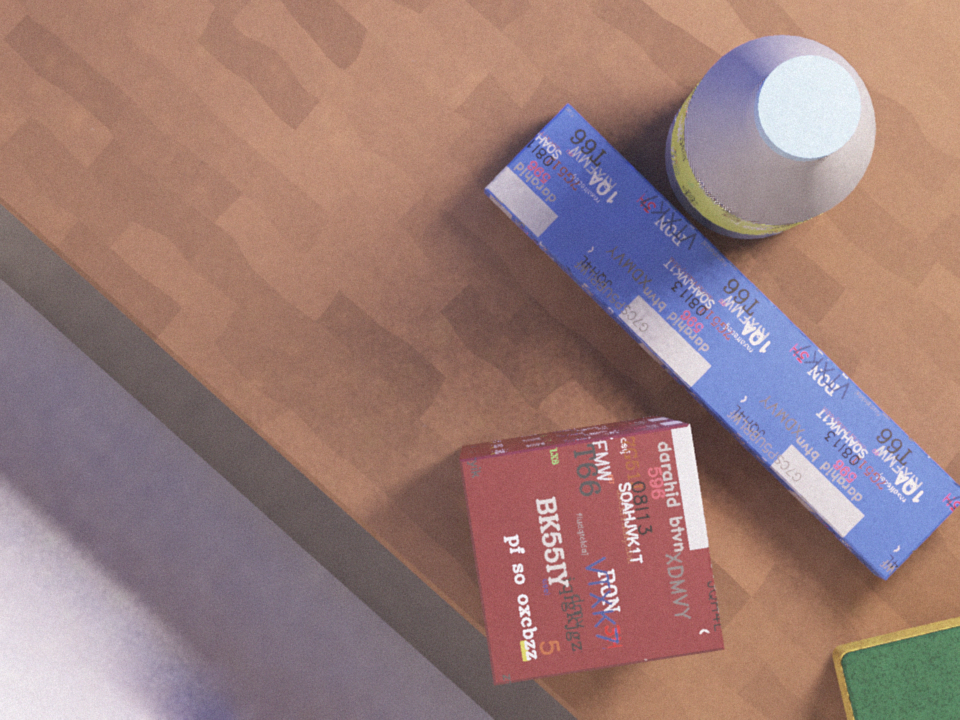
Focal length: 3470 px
Prompt: Along the viewing direction, how far away is the spot at pixel (850, 711)? Answer in m. A rough figure will do.
Response: 1.2 meters

Prompt: Along the viewing direction, how far away is the box at pixel (725, 342)? Answer in m. A rough figure will do.
Response: 1.2 meters

Prompt: Along the viewing direction, how far away is the bottle at pixel (770, 137)? Answer in m. A rough figure will do.
Response: 1.0 meters

Prompt: Along the viewing direction, how far away is the spot at pixel (158, 396)? Answer in m. A rough figure will do.
Response: 2.2 meters

